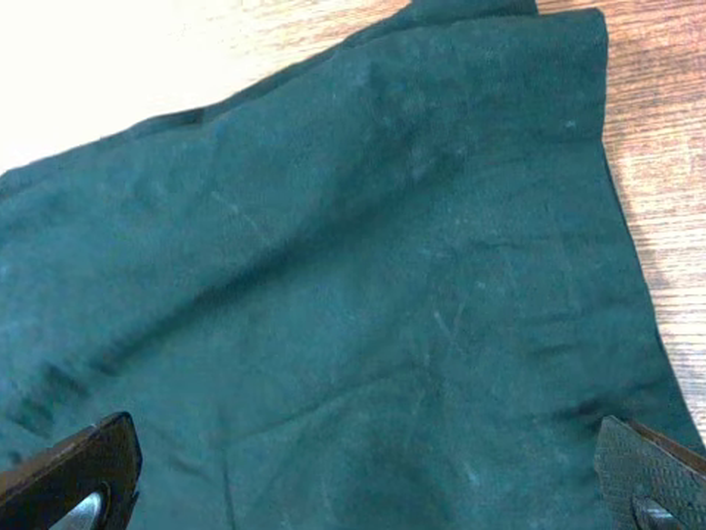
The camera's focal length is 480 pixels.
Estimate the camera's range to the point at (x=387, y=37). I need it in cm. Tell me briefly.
Its depth is about 20.4 cm.

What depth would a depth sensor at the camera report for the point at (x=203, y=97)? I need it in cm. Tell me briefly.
About 25.7 cm from the camera.

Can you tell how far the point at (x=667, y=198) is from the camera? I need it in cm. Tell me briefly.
It's 17.9 cm away.

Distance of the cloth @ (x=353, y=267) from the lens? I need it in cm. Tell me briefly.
Roughly 22.0 cm.

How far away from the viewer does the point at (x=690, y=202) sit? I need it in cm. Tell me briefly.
It's roughly 17.6 cm from the lens.

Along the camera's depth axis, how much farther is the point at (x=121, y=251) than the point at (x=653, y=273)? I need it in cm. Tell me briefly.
It's 8.3 cm deeper.

